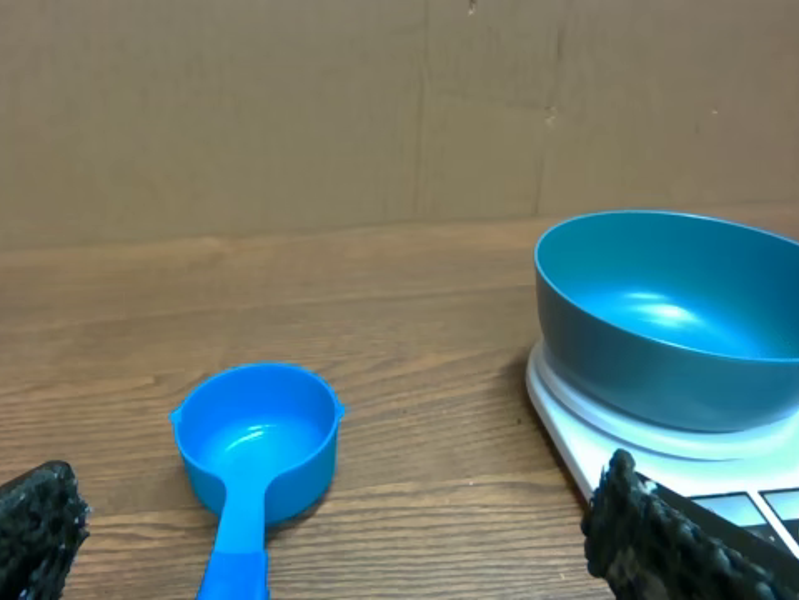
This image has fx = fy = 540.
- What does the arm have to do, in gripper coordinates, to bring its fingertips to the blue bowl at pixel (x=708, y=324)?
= Right: 240 mm / down: 98 mm / forward: 242 mm.
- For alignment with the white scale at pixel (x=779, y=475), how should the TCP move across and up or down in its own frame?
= Right: 226 mm / down: 132 mm.
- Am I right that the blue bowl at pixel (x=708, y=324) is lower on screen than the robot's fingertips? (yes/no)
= No.
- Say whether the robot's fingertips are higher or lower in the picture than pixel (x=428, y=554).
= Higher.
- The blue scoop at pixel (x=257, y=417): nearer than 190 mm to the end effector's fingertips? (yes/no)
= No.
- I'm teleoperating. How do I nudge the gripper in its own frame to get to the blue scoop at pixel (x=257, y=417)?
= Left: 54 mm / down: 137 mm / forward: 195 mm.
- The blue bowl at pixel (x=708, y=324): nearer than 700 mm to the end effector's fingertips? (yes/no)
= Yes.
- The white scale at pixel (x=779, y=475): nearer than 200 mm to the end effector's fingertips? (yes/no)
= No.
